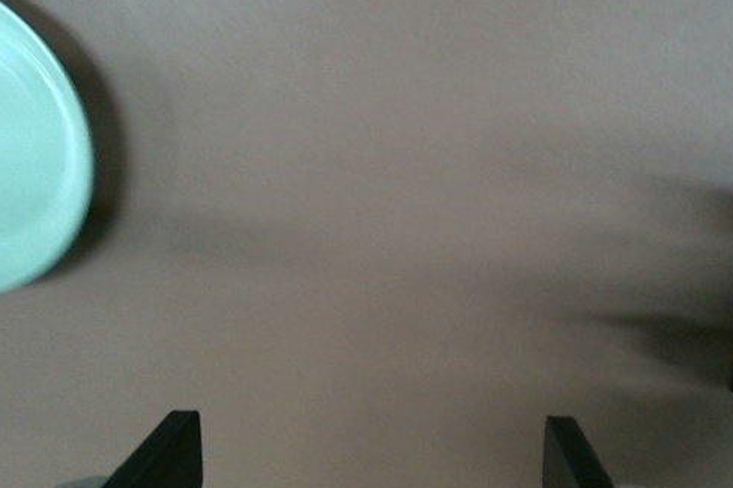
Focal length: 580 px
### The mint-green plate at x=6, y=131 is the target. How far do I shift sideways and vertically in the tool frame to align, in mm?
249 millimetres to the left and 106 millimetres up

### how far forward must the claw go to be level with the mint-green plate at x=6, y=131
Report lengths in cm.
21.6 centimetres

